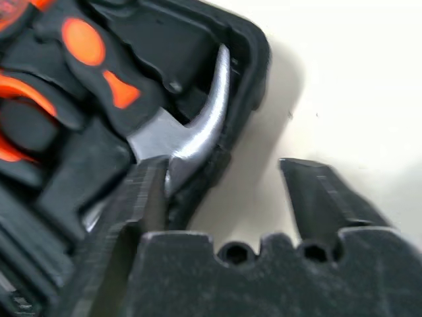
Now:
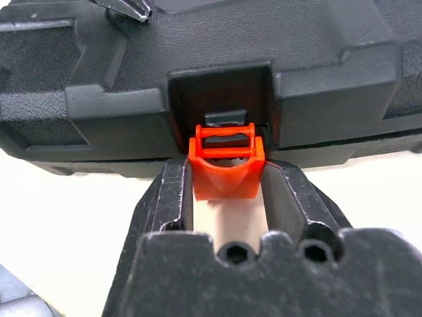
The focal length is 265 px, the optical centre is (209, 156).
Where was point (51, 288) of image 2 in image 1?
out of view
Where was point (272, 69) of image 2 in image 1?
out of view
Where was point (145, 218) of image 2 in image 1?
on the gripper
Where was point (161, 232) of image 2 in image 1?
on the gripper
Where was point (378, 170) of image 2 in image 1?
out of view
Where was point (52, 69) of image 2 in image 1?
out of view
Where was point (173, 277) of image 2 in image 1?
on the gripper
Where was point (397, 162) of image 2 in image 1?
out of view
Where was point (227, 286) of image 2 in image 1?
on the gripper
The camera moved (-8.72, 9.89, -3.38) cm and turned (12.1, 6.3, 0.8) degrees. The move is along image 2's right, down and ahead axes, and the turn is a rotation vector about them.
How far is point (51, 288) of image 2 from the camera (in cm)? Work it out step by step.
Match in image 1: out of view, so can't triangulate
Depth: about 12.4 cm
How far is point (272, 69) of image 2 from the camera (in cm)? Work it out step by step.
Match in image 1: out of view, so can't triangulate
Depth: about 8.2 cm
